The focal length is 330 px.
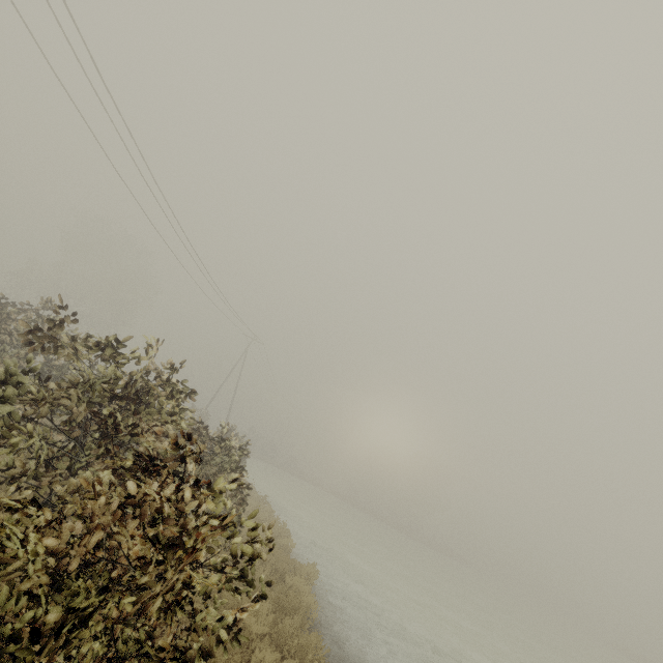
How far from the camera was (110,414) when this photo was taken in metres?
4.45

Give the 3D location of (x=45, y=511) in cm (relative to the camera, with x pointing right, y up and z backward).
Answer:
(-237, -149, -274)

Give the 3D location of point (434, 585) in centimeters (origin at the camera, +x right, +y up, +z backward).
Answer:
(765, -1888, -2461)

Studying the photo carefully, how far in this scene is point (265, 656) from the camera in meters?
5.28

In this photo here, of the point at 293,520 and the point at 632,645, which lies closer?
the point at 293,520

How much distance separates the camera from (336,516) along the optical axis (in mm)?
34125

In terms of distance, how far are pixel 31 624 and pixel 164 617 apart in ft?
4.25

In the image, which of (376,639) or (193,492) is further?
(376,639)

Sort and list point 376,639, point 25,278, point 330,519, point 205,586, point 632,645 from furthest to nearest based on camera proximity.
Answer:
point 632,645 → point 25,278 → point 330,519 → point 376,639 → point 205,586

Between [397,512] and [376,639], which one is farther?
[397,512]

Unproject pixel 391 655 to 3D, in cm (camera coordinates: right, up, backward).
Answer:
(160, -871, -891)

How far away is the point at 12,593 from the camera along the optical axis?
2.55 metres

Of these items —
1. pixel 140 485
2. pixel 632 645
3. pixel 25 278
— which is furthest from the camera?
pixel 632 645

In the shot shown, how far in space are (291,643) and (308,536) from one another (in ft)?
43.1

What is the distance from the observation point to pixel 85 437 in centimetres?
505

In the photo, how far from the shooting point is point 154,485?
2.46 m

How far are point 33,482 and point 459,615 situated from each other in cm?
2220
